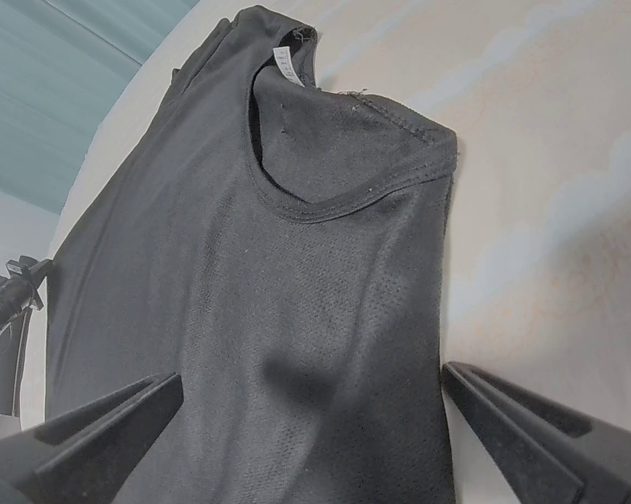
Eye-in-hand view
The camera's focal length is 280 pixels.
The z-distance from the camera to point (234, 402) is 12.3 centimetres.
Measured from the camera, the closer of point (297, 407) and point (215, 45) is point (297, 407).
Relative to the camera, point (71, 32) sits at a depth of 91.3 centimetres.
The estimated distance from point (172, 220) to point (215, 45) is 24.6 centimetres.
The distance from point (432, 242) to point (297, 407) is 7.9 centimetres.
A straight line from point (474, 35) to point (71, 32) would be 187.5 centimetres long.
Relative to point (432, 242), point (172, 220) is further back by 12.2 centimetres.
